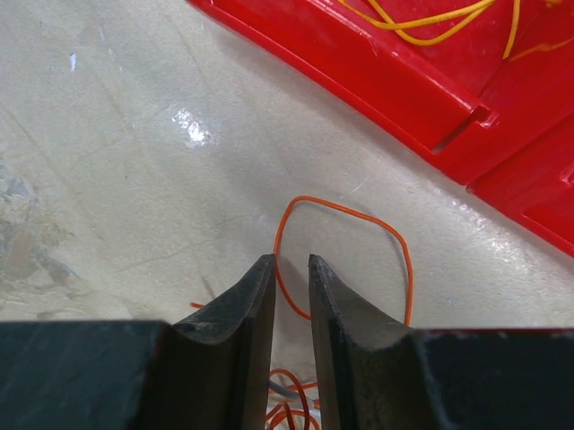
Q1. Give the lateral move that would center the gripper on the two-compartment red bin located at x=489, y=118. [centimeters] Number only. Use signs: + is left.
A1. -5.4

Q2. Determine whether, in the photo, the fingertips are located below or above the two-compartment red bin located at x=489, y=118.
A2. below

